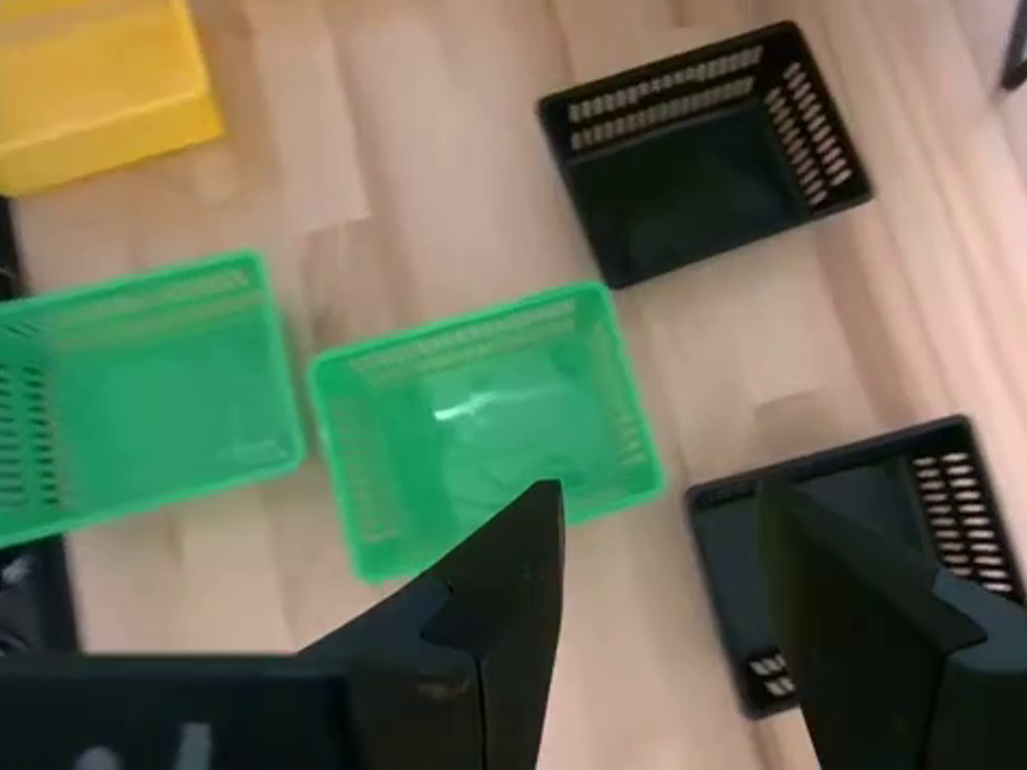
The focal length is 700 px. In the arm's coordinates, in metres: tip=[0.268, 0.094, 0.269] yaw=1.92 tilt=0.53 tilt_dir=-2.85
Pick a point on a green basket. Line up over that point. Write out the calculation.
Green basket: pixel (117, 380)
Spot straight below the gripper: (604, 507)
Error right in the image ~ -0.266 m
Error up in the image ~ 0.066 m
Image right, in the arm's axes = (cos(yaw), sin(yaw)) = (cos(1.92), sin(1.92)) = (-0.342, 0.940)
Image up, in the arm's axes = (-sin(yaw), cos(yaw)) = (-0.940, -0.342)
Move = error right * image right + error up * image up = -0.266 * (-0.342, 0.940) + 0.066 * (-0.940, -0.342) = (0.029, -0.273) m
New position = tip + move = (0.268, 0.094) + (0.029, -0.273) = (0.297, -0.179) m
Distance to move = sqrt(0.029**2 + (-0.273)**2) = 0.275 m
Lined up already (within 0.02 m)? 0.275 >= 0.02, so no
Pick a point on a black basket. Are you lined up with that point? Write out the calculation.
Black basket: pixel (702, 145)
Spot straight below the gripper: (604, 507)
Error right in the image ~ 0.061 m
Error up in the image ~ 0.219 m
Image right, in the arm's axes = (cos(yaw), sin(yaw)) = (cos(1.92), sin(1.92)) = (-0.342, 0.940)
Image up, in the arm's axes = (-sin(yaw), cos(yaw)) = (-0.940, -0.342)
Move = error right * image right + error up * image up = 0.061 * (-0.342, 0.940) + 0.219 * (-0.940, -0.342) = (-0.227, -0.018) m
New position = tip + move = (0.268, 0.094) + (-0.227, -0.018) = (0.041, 0.076) m
Distance to move = sqrt((-0.227)**2 + (-0.018)**2) = 0.228 m
Lined up (within 0.02 m)? 0.228 >= 0.02, so no
